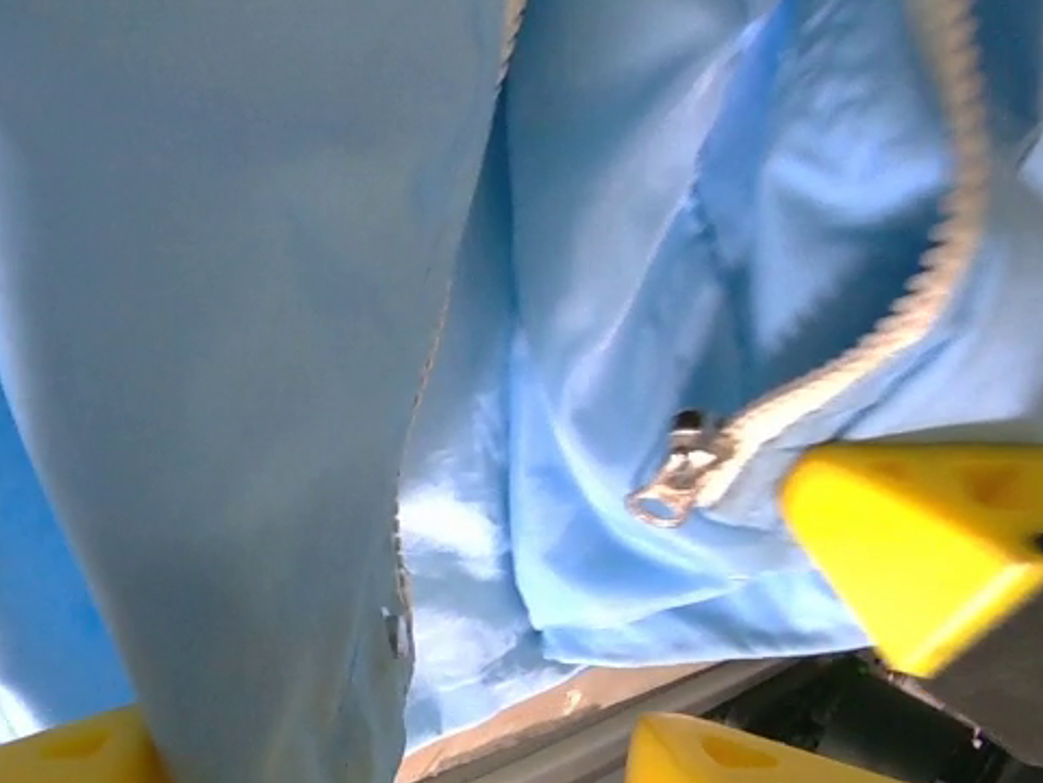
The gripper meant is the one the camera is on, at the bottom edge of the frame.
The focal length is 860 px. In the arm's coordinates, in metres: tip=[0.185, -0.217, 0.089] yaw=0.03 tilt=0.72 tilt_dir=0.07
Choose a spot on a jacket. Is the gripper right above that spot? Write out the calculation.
Jacket: at (198, 238)
Where the gripper would land: (346, 700)
Error right in the image ≈ -0.003 m
Error up in the image ≈ 0.052 m
Image right, in the arm's axes = (cos(yaw), sin(yaw)) = (cos(0.03), sin(0.03)) = (1.000, 0.030)
Image up, in the arm's axes = (-sin(yaw), cos(yaw)) = (-0.030, 1.000)
Move = error right × image right + error up × image up = -0.003 × (1.000, 0.030) + 0.052 × (-0.030, 1.000) = (-0.005, 0.052) m
Goal = tip + move = (0.185, -0.217) + (-0.005, 0.052) = (0.180, -0.165) m
Length of the move = √((-0.005)² + 0.052²) = 0.052 m
Lined up (within 0.02 m)? 0.052 ≥ 0.02, so no
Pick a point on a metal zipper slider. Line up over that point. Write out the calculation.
Metal zipper slider: at (676, 473)
Where the gripper would land: (346, 700)
Error right in the image ≈ 0.081 m
Error up in the image ≈ 0.001 m
Image right, in the arm's axes = (cos(yaw), sin(yaw)) = (cos(0.03), sin(0.03)) = (1.000, 0.030)
Image up, in the arm's axes = (-sin(yaw), cos(yaw)) = (-0.030, 1.000)
Move = error right × image right + error up × image up = 0.081 × (1.000, 0.030) + 0.001 × (-0.030, 1.000) = (0.081, 0.003) m
Goal = tip + move = (0.185, -0.217) + (0.081, 0.003) = (0.266, -0.214) m
Length of the move = √(0.081² + 0.003²) = 0.081 m
Lined up already (within 0.02 m)? 0.081 ≥ 0.02, so no
